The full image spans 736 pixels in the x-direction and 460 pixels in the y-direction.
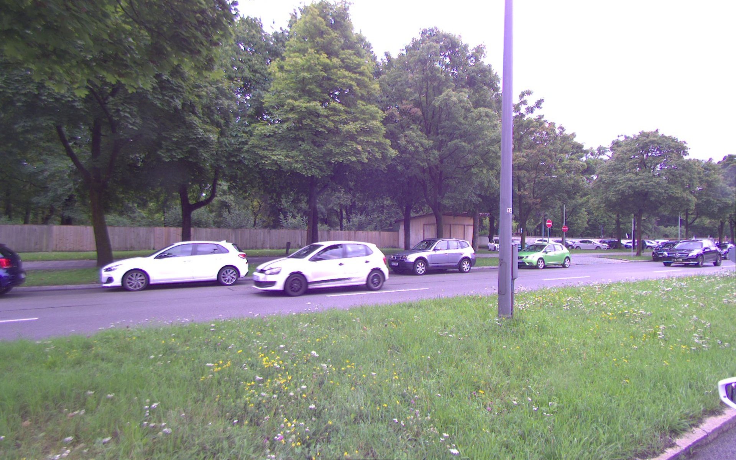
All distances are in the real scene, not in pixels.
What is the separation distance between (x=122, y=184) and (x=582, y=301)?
20612mm

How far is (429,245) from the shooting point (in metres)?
17.3

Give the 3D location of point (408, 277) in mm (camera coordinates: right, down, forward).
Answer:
(1424, 1621, 14158)

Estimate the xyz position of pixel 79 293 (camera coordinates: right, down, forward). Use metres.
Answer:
(-7.88, 1.56, 10.20)

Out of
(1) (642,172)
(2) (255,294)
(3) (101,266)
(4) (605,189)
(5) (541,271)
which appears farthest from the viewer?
(4) (605,189)

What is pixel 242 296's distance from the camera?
914 cm

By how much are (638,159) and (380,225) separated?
27960 mm

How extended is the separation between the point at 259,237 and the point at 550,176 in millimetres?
24382

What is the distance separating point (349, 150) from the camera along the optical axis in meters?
15.2

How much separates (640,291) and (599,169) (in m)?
31.9

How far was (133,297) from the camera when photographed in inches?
366

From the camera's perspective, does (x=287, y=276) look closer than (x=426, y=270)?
Yes

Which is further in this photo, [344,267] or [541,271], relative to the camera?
[541,271]

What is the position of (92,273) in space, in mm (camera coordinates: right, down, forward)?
(-9510, 1321, 12890)

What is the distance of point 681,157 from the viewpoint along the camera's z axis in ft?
102

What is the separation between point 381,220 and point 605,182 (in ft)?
73.7

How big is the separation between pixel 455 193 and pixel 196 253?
13.9m

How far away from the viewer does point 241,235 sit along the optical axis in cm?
3362

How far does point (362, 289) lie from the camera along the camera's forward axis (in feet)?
35.3

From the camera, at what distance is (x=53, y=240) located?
87.5 feet

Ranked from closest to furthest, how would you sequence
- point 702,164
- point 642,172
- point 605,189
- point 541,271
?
point 541,271, point 642,172, point 605,189, point 702,164

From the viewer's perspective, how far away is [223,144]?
17857 millimetres

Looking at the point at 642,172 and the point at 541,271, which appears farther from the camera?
the point at 642,172
